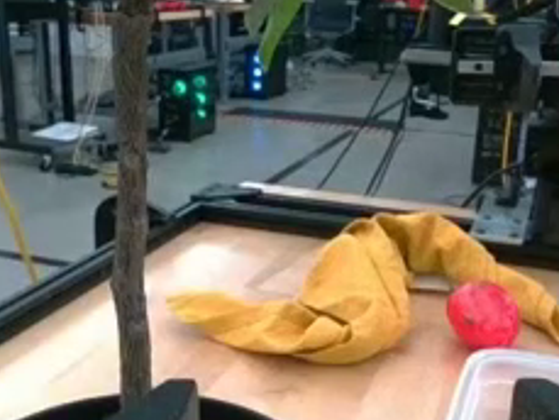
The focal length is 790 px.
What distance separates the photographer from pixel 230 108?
4840mm

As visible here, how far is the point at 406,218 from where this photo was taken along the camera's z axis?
0.678m

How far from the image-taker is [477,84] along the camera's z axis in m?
0.591

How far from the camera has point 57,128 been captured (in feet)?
13.546

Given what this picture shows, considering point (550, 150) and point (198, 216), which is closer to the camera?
point (550, 150)

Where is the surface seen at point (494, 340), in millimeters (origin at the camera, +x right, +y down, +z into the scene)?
(148, 90, 537)

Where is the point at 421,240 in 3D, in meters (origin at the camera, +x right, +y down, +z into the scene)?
(0.120, 0.027, 0.672)

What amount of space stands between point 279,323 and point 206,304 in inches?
2.59

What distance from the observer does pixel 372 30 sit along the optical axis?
15.653 ft

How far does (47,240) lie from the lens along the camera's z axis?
290.5 centimetres

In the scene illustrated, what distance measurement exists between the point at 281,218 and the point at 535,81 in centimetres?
32.0

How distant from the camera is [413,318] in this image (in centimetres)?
59.3

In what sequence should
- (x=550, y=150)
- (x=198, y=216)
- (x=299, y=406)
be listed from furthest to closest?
1. (x=198, y=216)
2. (x=550, y=150)
3. (x=299, y=406)

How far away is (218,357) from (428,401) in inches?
5.58

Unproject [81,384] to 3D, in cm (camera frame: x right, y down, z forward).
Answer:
(-12.3, 10.9, 48.5)

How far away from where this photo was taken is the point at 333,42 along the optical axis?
4861mm

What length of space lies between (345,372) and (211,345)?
0.315 feet

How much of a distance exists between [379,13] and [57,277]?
14.188ft

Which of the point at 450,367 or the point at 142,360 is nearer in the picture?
the point at 142,360

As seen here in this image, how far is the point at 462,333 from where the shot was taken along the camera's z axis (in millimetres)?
547

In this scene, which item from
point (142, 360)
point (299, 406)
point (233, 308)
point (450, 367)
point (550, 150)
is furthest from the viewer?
point (550, 150)

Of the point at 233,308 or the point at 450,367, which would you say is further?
the point at 233,308

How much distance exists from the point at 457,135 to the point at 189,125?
138.1 centimetres
